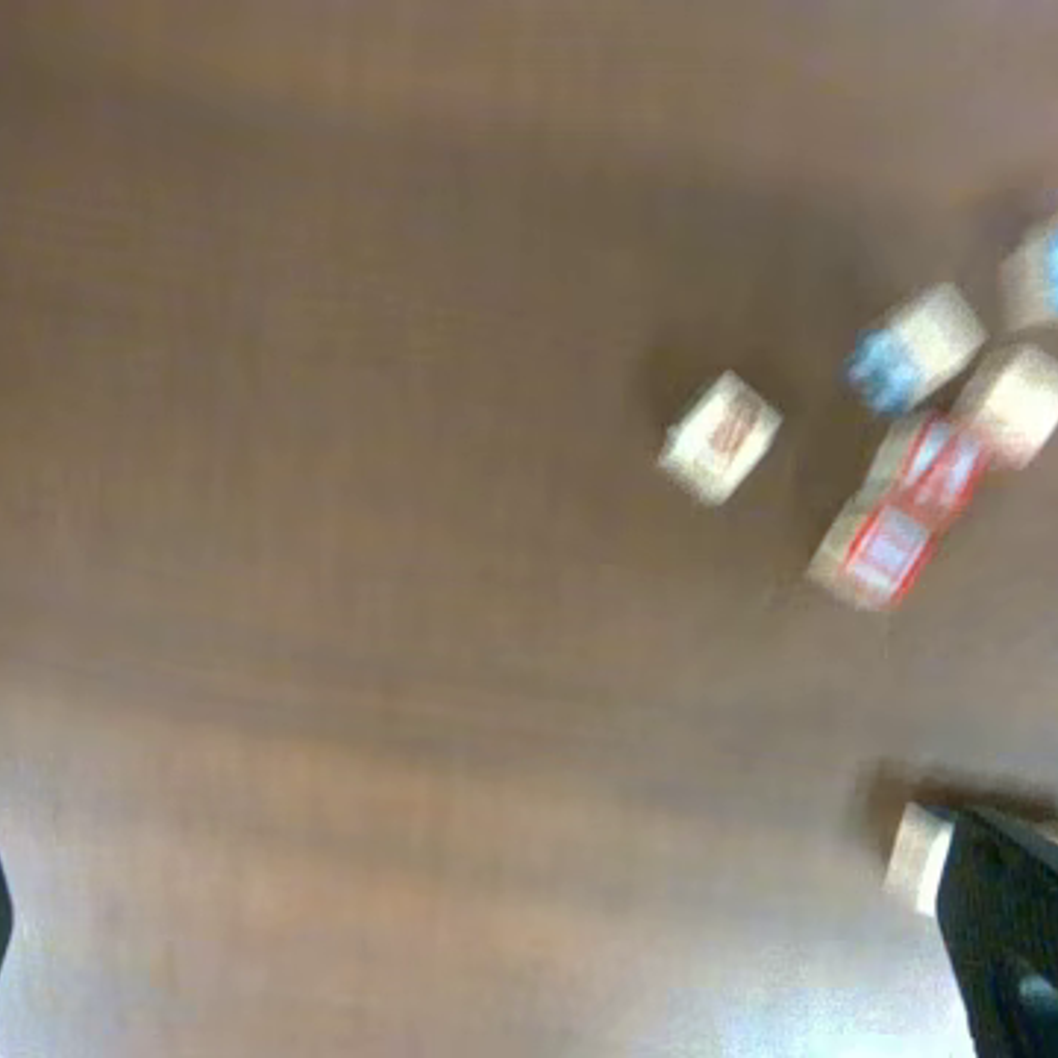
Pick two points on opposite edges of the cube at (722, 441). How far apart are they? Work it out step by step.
Actual span ≈ 3.4 cm
Edges: (688, 413), (752, 466)
Span in pixels = √((752 − 688)² + (466 − 413)²) = 83 px
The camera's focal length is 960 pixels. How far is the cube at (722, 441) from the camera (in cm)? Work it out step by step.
Depth = focal length × actual span / span in pixels = 960 × 3.4 / 83 = 39.3 cm
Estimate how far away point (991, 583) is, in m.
0.422
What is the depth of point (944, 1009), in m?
0.420
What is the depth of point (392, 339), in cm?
41.5
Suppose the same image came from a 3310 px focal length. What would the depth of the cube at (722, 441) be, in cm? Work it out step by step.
Depth = focal length × actual span / span in pixels = 3310 × 3.4 / 83 = 135.6 cm
